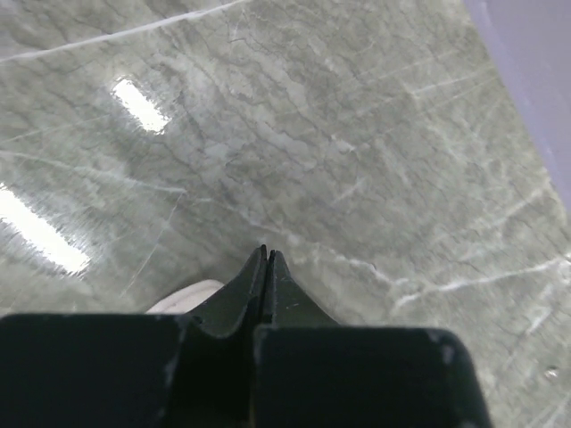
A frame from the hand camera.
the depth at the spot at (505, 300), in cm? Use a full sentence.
From the viewpoint of this photo, the spot at (505, 300) is 28.5 cm away.
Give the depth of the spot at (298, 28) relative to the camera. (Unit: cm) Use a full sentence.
The spot at (298, 28) has a depth from the camera of 19.6 cm.
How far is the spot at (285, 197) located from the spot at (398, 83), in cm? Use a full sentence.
The spot at (285, 197) and the spot at (398, 83) sit about 10.3 cm from each other.
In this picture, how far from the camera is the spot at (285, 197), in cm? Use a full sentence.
Measured from the camera, the spot at (285, 197) is 21.2 cm away.
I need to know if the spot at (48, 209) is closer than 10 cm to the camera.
no
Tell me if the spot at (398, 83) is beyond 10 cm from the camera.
yes
